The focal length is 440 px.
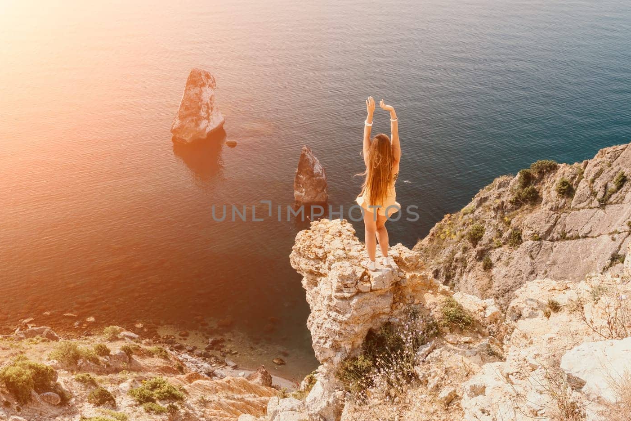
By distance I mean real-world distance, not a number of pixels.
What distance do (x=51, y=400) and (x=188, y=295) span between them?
26.3 meters

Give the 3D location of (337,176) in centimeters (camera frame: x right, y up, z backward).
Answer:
(360, 565, -7277)

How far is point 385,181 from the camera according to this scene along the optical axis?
11367 millimetres

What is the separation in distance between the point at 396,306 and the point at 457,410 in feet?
12.2

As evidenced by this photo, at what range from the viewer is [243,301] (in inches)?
1983

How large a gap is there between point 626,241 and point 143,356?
39.2 meters

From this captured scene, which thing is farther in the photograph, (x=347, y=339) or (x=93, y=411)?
(x=93, y=411)

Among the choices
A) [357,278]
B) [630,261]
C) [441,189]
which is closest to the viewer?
[357,278]

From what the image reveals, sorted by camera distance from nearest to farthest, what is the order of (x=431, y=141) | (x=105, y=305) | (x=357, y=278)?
(x=357, y=278) → (x=105, y=305) → (x=431, y=141)

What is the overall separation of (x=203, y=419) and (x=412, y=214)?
142ft

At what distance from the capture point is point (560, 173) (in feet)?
130

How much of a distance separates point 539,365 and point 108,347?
1437 inches

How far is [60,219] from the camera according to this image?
65.3m

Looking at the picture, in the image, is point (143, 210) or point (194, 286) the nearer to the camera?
point (194, 286)

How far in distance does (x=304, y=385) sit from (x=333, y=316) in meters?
13.4

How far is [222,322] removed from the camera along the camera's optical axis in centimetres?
4754

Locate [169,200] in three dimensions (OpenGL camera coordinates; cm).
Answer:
(-2349, 162, -7004)

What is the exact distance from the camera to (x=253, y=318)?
4802 centimetres

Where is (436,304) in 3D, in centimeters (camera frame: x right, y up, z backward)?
(363, -284, -1314)

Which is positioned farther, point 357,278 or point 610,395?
point 357,278

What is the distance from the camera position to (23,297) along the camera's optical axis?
50891mm

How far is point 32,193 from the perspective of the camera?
7127cm

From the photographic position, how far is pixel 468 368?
10749 mm
